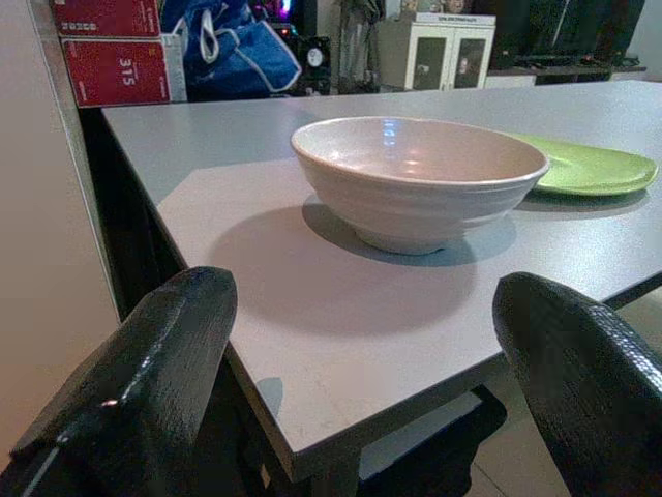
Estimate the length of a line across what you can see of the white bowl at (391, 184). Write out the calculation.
Physical size ~ 12.2 cm
Endpoints: (307, 180), (526, 192)
Size in pixels = sqrt((526 - 307)**2 + (192 - 180)**2) = 219 px
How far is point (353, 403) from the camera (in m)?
0.173
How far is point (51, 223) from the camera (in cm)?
22.6
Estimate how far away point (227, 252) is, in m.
0.282
